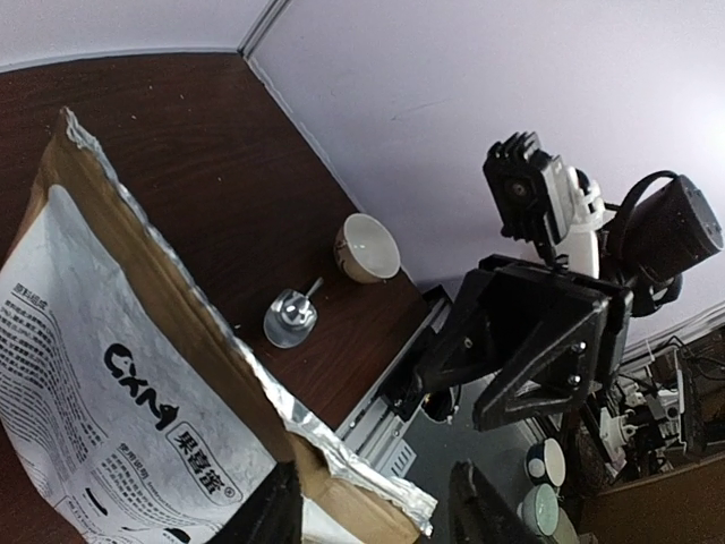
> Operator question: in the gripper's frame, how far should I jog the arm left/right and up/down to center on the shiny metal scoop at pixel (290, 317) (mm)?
101 millimetres to the left, 133 millimetres down
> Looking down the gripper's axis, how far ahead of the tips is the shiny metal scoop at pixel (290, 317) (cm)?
around 32.3 centimetres
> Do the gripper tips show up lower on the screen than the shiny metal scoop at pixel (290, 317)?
yes
